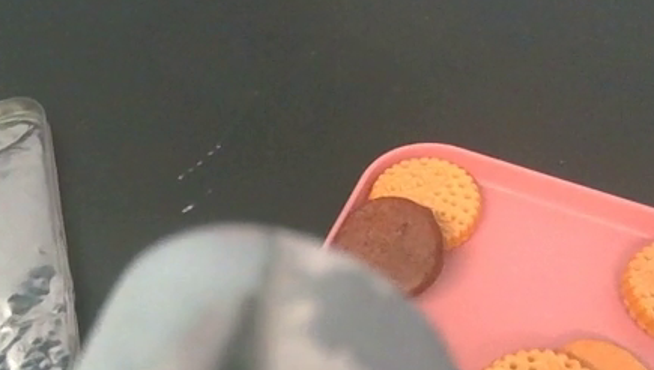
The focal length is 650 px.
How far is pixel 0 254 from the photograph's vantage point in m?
0.293

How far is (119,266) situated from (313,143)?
0.379 feet

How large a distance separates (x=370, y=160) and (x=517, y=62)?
10.3cm

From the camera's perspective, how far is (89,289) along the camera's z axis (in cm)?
28.5

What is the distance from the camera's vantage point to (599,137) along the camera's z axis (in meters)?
0.335

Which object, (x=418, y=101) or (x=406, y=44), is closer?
(x=418, y=101)

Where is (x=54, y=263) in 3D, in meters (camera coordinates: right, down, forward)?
(-0.127, 0.037, 0.289)

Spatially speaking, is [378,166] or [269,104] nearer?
[378,166]

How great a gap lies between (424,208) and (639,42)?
183 millimetres

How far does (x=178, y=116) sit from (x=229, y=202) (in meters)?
0.068

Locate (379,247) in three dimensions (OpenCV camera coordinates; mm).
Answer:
(20, 26, 269)

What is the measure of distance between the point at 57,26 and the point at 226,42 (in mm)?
116

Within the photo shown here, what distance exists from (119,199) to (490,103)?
0.643 ft

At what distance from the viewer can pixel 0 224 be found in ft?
0.997

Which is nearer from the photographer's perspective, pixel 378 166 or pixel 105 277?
pixel 105 277

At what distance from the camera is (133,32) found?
398 millimetres

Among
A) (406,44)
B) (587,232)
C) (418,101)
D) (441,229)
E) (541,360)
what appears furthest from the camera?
(406,44)

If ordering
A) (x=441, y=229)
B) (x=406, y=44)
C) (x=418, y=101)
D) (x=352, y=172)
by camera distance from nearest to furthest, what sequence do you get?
(x=441, y=229)
(x=352, y=172)
(x=418, y=101)
(x=406, y=44)

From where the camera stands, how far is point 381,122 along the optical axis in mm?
344

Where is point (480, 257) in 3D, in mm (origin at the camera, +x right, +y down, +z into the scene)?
(65, 32, 291)

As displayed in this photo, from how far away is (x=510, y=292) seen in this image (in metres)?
0.281

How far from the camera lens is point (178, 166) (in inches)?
12.99

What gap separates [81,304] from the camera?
0.920ft
